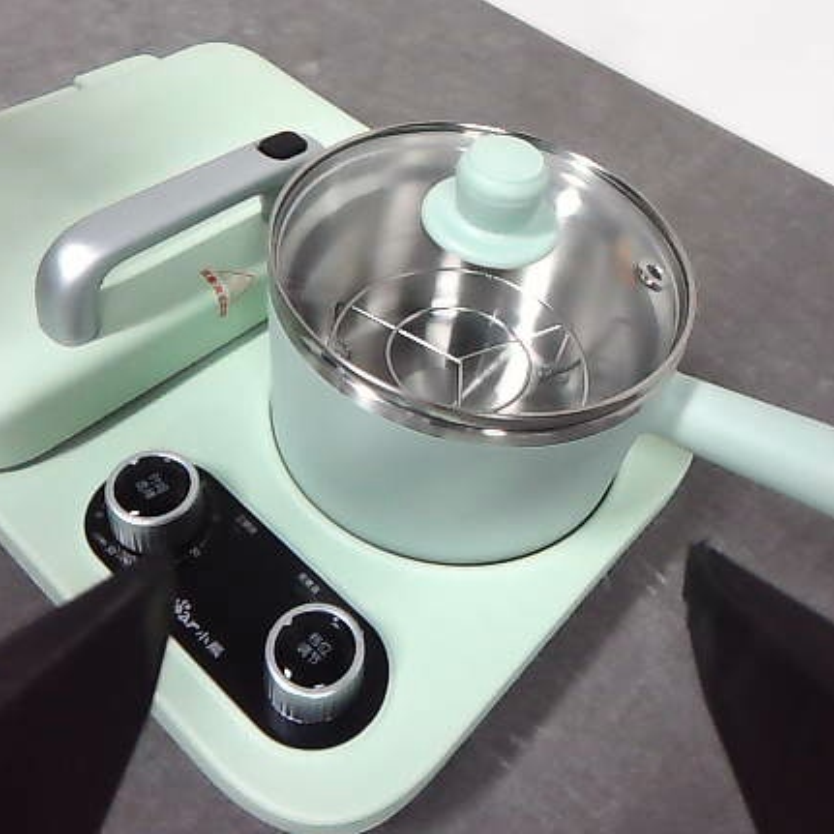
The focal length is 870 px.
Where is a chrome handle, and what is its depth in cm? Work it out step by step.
Location: (149, 215)
Opposite edges: (39, 318), (248, 145)
Apparent span = √((248 - 39)² + (318 - 145)²) = 271 px
Real span ≈ 11.1 cm
Distance from the camera = focal length · real span / apparent span = 870 · 11.1 / 271 = 35.6 cm
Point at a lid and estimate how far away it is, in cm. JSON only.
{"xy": [484, 287], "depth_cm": 36.4}
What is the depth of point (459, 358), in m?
0.359
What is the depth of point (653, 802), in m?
0.342
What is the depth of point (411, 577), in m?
0.329
